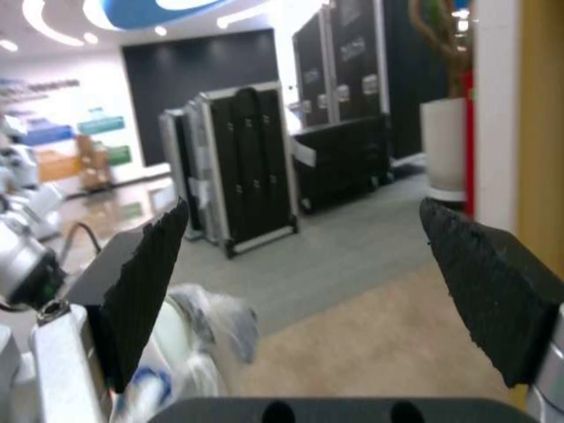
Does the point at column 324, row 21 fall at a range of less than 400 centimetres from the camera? yes
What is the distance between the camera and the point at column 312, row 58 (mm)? Estimated at 2926 millimetres.
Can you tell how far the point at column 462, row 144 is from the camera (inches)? About 60.6 inches.
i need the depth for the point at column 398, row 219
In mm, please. Roughly 1713 millimetres.
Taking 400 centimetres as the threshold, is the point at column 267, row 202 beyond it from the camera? no
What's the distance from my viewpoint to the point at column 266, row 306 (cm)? It's about 116.9 centimetres away.
